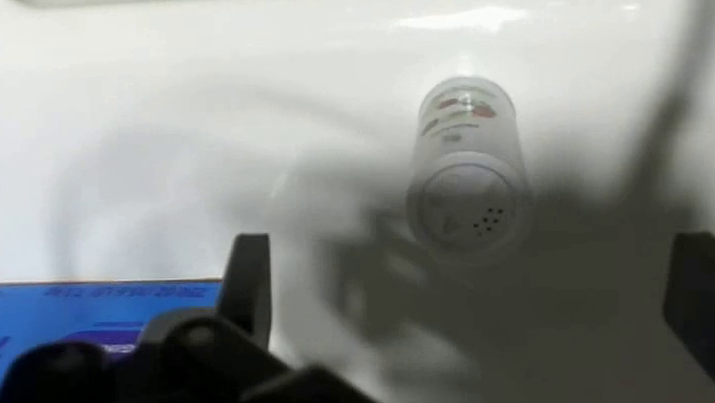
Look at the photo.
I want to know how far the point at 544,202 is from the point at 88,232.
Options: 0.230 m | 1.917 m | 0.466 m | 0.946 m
0.230 m
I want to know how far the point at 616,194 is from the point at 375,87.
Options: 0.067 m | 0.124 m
0.124 m
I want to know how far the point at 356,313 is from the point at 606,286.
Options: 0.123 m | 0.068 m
0.123 m
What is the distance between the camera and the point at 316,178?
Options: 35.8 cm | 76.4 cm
35.8 cm
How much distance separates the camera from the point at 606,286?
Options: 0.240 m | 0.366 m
0.366 m
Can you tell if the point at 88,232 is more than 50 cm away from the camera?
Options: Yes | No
No
